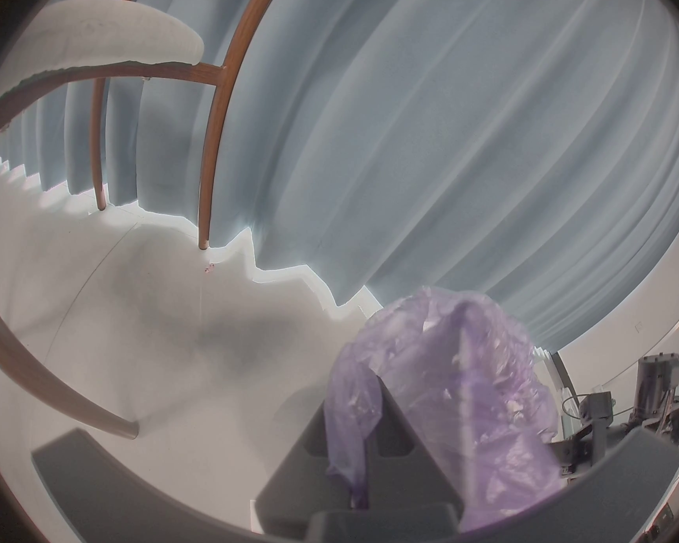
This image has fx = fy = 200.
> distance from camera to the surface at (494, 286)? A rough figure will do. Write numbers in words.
sixty-one centimetres
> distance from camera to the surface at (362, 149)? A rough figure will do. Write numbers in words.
thirty-four centimetres
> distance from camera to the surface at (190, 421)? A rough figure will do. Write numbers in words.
twenty-four centimetres
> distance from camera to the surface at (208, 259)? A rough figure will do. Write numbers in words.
forty-six centimetres
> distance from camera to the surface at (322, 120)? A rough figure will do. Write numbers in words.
twenty-six centimetres
